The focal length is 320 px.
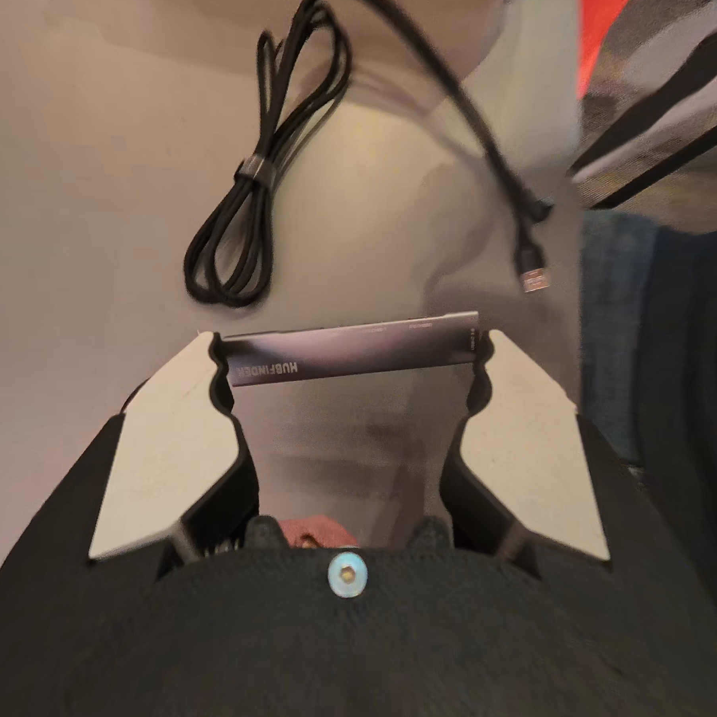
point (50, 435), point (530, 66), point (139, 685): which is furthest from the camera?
point (530, 66)

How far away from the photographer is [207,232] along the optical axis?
177 millimetres

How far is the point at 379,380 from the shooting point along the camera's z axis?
195 mm

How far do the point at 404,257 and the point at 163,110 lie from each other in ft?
0.57

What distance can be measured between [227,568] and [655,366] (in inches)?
12.17

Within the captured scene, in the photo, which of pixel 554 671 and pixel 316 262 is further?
pixel 316 262

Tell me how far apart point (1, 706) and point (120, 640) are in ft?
0.05

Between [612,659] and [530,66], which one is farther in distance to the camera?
[530,66]

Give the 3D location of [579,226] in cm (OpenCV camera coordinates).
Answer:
(15.2, -9.3, 22.5)

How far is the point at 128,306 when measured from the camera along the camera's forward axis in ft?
0.58

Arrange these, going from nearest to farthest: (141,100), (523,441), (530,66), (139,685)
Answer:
(139,685), (523,441), (141,100), (530,66)

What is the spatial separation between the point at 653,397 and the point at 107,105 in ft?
1.35

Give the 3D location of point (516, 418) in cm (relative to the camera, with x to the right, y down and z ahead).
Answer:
(4.0, 1.5, 8.3)

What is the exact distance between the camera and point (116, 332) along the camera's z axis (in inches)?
6.91

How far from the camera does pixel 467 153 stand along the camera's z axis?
0.22 m

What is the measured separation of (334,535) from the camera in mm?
182

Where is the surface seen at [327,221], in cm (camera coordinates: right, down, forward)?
(-2.0, -8.7, 20.0)

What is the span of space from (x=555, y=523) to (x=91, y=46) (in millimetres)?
326

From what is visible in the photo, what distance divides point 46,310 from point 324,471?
17.8 cm

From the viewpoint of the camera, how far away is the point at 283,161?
20.0 cm

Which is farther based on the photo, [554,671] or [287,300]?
[287,300]

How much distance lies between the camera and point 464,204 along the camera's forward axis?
8.45 inches

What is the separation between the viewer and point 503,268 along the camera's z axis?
0.703ft
